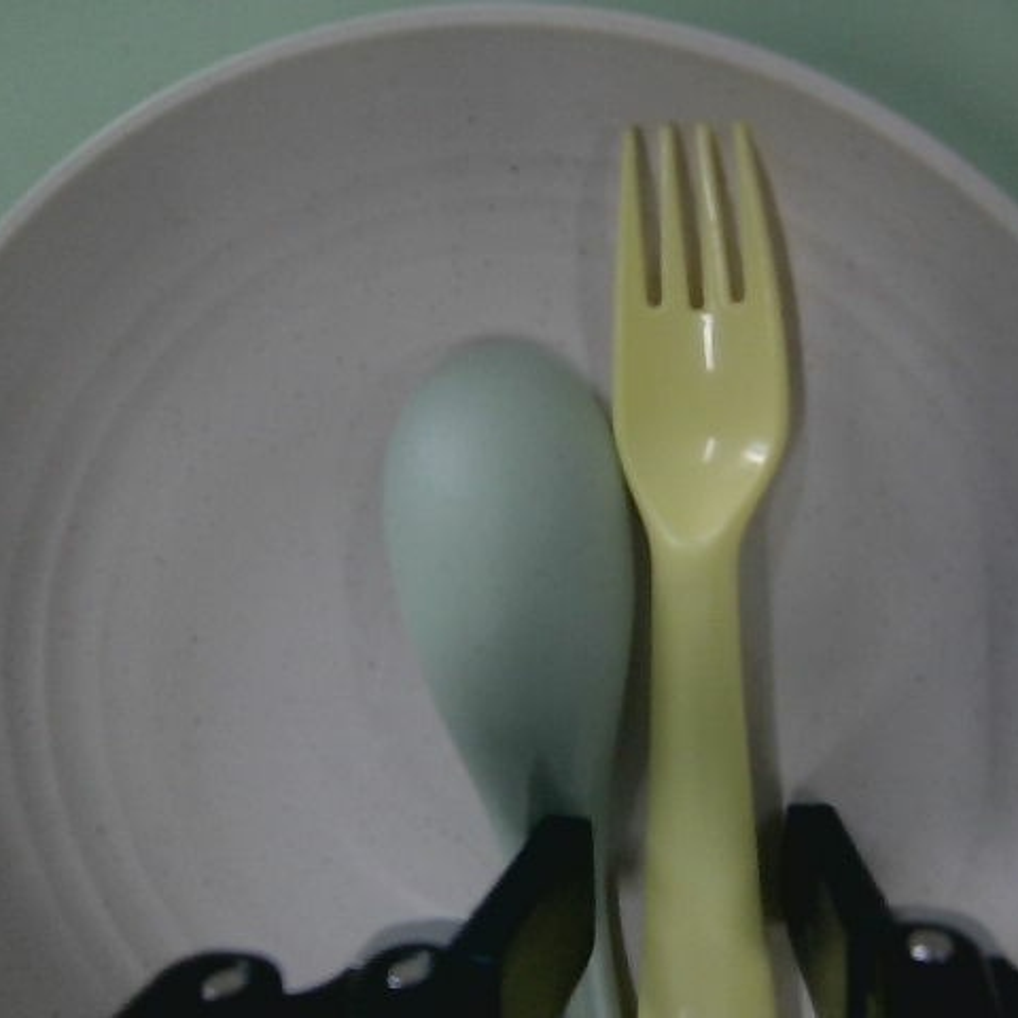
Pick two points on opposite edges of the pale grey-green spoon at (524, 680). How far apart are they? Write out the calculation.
True span ≈ 2.9 cm
Edge pixels: (430, 689), (624, 671)
Span in the image = √((624 − 430)² + (689 − 671)²) = 195 px
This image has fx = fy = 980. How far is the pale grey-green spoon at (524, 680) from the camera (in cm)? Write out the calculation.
Depth = focal length × true span ÷ span in the image = 980 × 2.9 ÷ 195 = 14.6 cm
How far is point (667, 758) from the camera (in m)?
0.14
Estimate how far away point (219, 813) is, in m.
0.17
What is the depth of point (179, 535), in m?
0.16
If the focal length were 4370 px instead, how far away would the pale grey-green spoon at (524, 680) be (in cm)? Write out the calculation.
Depth = focal length × true span ÷ span in the image = 4370 × 2.9 ÷ 195 = 65.0 cm
